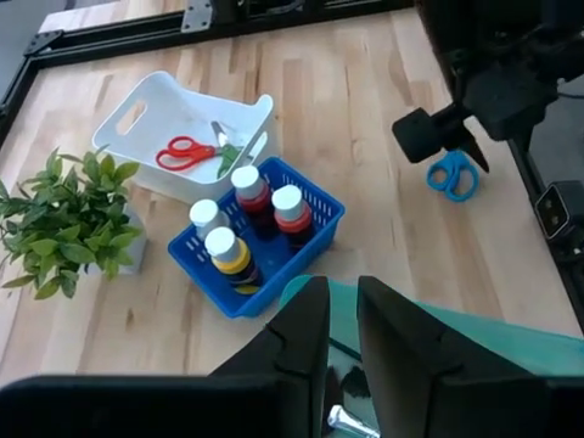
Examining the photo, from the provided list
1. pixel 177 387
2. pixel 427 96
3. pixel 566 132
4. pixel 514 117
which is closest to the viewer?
pixel 177 387

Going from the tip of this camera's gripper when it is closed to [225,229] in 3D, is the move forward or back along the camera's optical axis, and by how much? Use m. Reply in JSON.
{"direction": "forward", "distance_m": 0.240}

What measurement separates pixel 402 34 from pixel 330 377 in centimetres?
51.1

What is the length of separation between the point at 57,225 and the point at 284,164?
0.745 feet

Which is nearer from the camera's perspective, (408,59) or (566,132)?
(408,59)

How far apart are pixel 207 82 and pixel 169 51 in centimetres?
11.9

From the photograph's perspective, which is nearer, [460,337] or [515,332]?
[460,337]

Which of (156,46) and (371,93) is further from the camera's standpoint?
(156,46)

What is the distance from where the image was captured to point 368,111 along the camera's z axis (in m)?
0.53

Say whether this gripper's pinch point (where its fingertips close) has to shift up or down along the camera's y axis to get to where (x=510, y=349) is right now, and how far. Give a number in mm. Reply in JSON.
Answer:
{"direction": "down", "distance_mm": 96}

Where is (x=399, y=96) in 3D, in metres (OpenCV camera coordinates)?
(0.147, -0.167, 0.533)

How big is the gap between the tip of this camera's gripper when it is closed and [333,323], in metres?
0.29

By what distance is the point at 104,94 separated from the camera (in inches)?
25.63

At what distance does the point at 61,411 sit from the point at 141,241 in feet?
1.51

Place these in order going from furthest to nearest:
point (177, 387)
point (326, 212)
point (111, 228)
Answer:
point (326, 212) > point (111, 228) > point (177, 387)

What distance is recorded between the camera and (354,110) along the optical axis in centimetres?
53.4

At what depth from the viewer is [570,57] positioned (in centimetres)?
32.9

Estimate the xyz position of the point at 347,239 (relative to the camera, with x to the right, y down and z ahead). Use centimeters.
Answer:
(6.2, 2.2, 43.5)

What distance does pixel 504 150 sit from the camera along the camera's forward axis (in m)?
0.46

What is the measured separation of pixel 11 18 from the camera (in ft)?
9.06

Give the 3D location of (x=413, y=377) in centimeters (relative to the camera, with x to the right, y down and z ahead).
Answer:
(2.1, 2.7, 6.5)

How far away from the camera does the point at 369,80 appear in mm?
560

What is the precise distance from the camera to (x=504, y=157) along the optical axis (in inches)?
17.79

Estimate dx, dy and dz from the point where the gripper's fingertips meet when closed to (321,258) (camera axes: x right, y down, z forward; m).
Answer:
(0.018, 0.023, 0.320)

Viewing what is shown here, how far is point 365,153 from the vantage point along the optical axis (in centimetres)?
49.2

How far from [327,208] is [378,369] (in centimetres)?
32.6

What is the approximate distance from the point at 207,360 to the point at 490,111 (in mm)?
348
